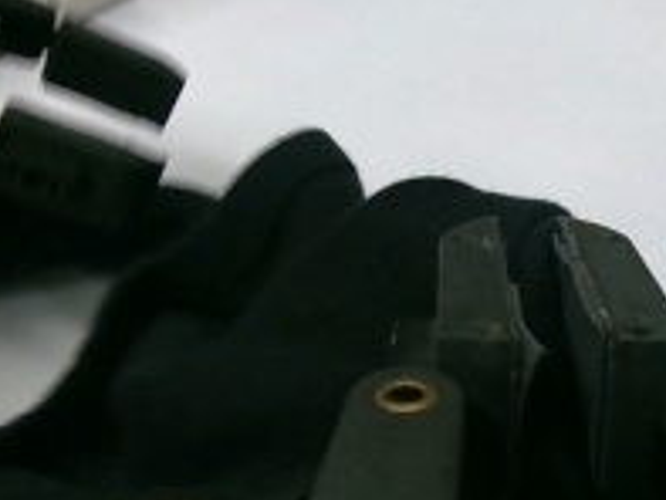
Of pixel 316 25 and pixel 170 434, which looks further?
pixel 316 25

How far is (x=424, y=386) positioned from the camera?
7.1cm

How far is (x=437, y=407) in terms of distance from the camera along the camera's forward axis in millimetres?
68

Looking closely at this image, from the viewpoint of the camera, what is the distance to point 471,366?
0.076 m

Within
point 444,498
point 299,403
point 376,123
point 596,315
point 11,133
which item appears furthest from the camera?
point 376,123

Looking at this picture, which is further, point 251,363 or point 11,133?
point 11,133

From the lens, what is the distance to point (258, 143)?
346mm

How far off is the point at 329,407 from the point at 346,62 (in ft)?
0.894

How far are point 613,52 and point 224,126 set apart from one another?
0.650 ft

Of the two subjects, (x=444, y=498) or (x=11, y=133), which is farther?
(x=11, y=133)

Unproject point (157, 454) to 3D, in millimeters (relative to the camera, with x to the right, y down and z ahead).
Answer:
(-37, 44, 170)

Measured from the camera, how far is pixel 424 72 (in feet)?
1.213

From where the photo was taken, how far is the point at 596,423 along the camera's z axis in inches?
2.94

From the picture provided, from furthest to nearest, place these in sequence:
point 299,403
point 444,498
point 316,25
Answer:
point 316,25
point 299,403
point 444,498

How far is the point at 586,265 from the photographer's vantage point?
91 mm

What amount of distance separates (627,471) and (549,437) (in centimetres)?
1.0

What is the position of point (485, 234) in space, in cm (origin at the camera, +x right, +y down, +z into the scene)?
(2.4, -0.2, 11.2)

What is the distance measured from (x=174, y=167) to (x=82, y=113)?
0.073 m

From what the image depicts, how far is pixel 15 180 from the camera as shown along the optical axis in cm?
20.5

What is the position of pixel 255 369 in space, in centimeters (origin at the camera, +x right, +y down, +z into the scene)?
(-1.6, 2.6, 16.5)

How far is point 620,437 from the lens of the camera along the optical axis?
73 millimetres

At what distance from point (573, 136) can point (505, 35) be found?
9.5cm
